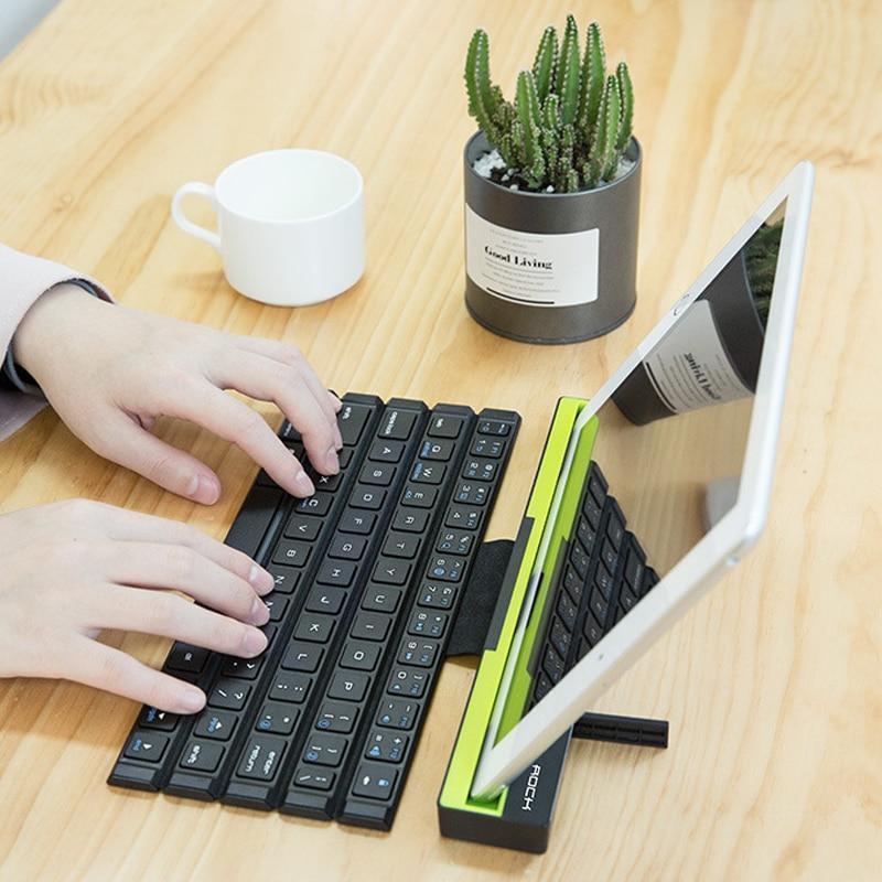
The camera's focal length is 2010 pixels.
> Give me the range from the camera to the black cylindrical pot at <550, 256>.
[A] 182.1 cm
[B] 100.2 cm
[B] 100.2 cm
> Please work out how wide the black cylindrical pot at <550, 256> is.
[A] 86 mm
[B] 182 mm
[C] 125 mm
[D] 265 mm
[A] 86 mm
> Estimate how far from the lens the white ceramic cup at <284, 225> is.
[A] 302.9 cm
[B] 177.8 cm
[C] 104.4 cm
[C] 104.4 cm
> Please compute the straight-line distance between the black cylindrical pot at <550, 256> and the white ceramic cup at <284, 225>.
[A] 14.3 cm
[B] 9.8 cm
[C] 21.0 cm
[A] 14.3 cm
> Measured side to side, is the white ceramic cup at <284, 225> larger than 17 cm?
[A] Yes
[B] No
[B] No
